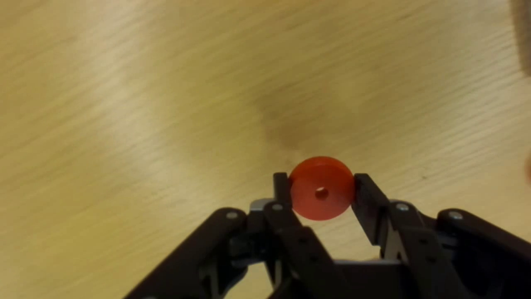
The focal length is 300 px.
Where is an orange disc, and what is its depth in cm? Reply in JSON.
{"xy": [321, 180], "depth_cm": 15.9}
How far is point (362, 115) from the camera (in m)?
0.192
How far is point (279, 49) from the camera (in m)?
0.170
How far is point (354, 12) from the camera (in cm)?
16.6
